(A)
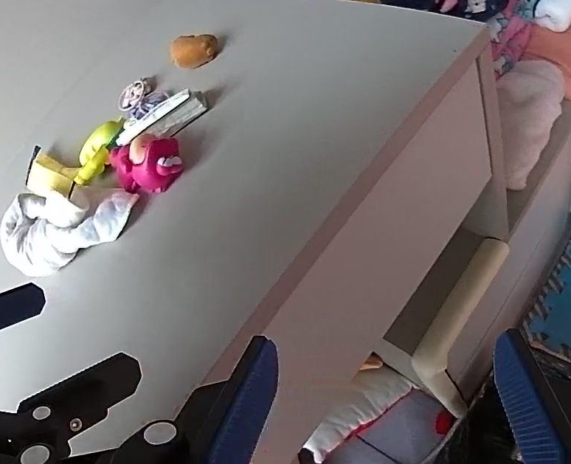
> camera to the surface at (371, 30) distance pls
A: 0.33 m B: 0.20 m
A
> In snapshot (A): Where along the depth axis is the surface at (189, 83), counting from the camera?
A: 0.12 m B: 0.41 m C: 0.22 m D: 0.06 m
B
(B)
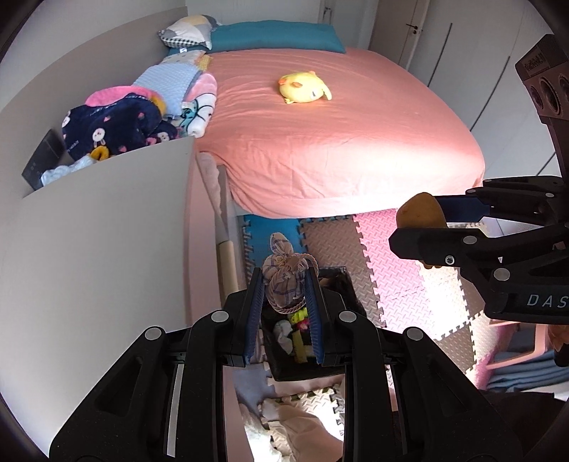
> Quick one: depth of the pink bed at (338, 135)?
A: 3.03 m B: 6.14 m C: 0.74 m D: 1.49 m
C
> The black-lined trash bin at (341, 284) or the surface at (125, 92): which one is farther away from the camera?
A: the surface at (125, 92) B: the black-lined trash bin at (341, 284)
B
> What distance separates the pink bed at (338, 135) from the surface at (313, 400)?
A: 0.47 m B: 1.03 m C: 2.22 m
B
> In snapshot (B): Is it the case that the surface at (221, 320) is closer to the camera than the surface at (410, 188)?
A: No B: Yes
B
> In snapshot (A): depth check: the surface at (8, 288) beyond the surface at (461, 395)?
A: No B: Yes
A
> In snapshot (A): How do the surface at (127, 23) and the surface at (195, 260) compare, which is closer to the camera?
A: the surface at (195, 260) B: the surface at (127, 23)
A
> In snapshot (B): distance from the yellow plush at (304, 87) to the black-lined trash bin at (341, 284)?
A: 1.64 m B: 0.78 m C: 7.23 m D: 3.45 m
B
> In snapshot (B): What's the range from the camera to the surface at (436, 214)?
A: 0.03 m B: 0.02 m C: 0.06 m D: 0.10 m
D
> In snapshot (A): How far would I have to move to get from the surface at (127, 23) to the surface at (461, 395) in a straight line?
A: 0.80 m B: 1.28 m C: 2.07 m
A
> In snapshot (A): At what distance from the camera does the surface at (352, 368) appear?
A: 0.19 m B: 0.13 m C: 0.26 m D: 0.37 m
D
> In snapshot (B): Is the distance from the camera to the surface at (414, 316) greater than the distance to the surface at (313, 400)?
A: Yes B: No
A
